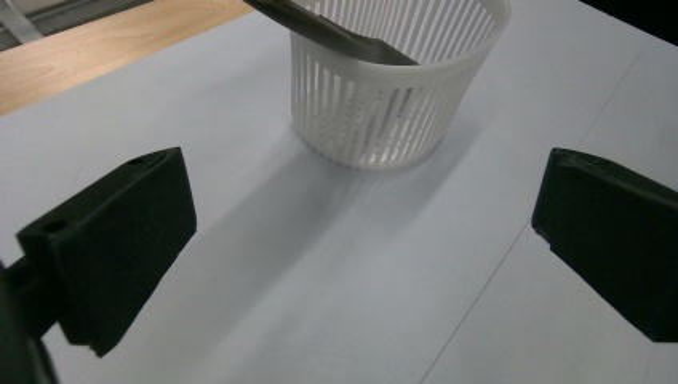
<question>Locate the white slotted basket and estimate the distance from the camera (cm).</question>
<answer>[392, 88], 17.0 centimeters</answer>
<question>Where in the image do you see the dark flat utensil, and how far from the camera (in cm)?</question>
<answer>[330, 29], 13.3 centimeters</answer>
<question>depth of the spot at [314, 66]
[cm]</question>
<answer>18.2 centimeters.</answer>
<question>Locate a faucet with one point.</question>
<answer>I can't spot any faucet.</answer>
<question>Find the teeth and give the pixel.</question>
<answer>I can't spot any teeth.</answer>
